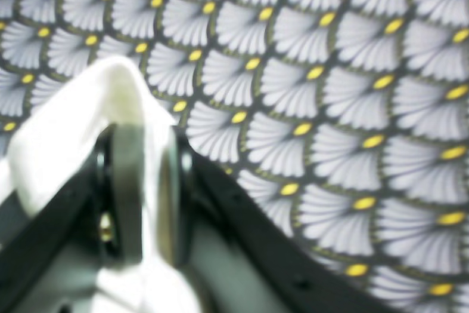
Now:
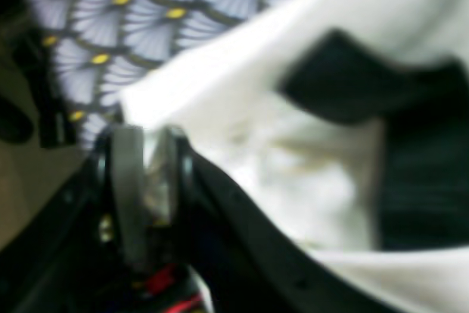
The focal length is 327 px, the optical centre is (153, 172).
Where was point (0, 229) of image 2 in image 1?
out of view
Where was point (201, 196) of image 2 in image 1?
on the gripper
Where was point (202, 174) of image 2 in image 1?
on the gripper
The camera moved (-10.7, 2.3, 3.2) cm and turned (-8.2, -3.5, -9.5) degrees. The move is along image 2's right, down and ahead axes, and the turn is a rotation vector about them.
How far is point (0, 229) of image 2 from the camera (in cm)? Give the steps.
Same point in image 1: out of view, so can't triangulate
Estimated depth ≈ 100.3 cm
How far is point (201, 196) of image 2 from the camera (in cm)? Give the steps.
Same point in image 1: it moves with the camera, so can't triangulate
Estimated depth ≈ 8.4 cm
